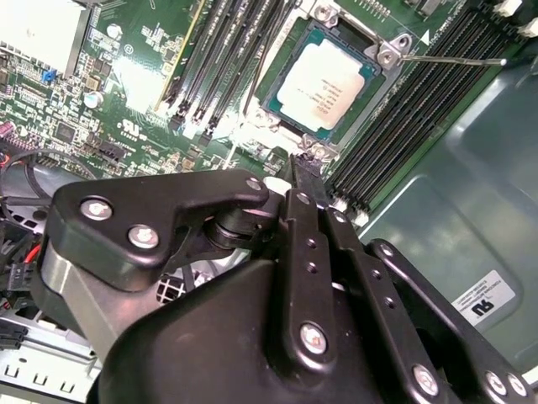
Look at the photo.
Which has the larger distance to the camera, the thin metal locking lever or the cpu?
The cpu
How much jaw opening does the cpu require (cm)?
4.4 cm
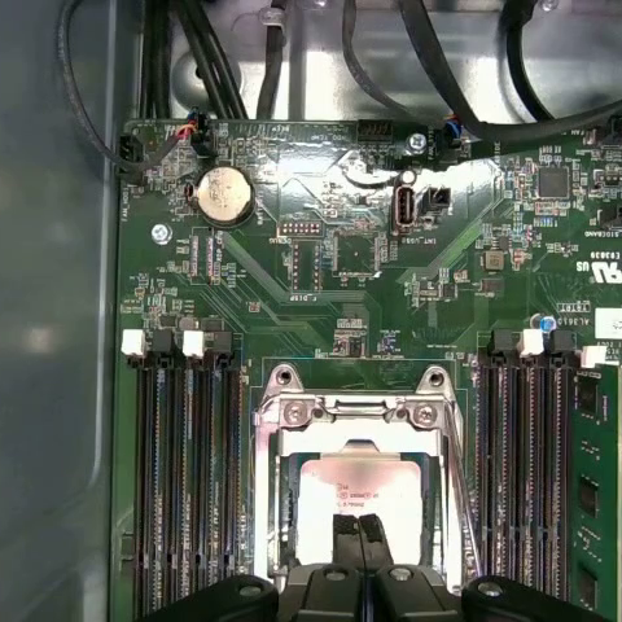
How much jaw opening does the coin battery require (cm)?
2.0 cm
